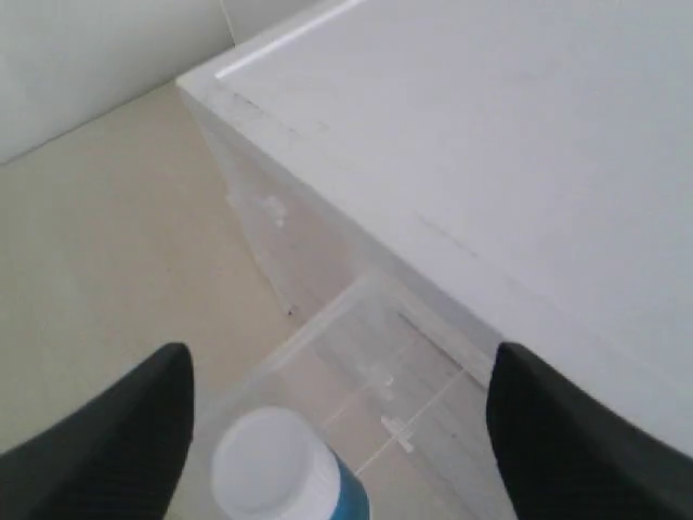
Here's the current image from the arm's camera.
* **camera depth of pixel (521, 237):** 0.193 m
* **measured depth of pixel (493, 137):** 0.238 m
* **camera-to-pixel (391, 329) distance:** 0.292 m
* **pixel (521, 237) distance from pixel (149, 77):** 0.850 m
* **pixel (364, 47)-pixel (165, 209) closer to camera:** pixel (364, 47)
* **distance between pixel (364, 47) and pixel (493, 137):** 0.124 m
* **pixel (149, 77) z distance from camera:** 0.899 m
* **pixel (240, 470) observed depth:** 0.169 m
